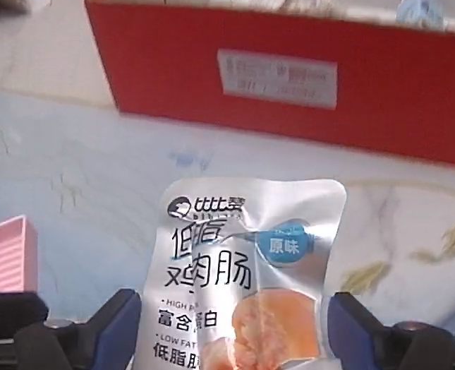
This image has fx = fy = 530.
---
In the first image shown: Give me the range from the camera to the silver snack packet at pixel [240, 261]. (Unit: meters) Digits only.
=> 0.156
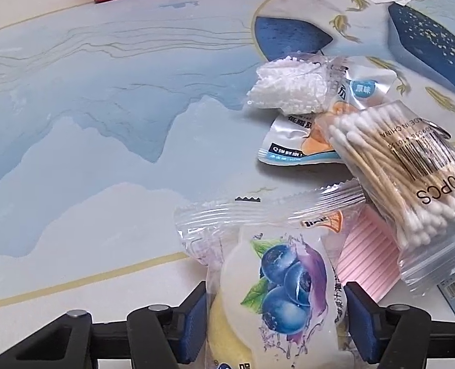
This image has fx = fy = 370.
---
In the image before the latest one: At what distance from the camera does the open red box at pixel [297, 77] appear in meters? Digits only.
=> 0.333
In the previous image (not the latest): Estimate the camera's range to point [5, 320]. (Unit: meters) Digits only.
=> 0.159
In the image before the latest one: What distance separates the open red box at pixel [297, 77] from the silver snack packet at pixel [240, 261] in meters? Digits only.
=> 0.204
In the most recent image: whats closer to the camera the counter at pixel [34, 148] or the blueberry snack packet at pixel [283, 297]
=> blueberry snack packet
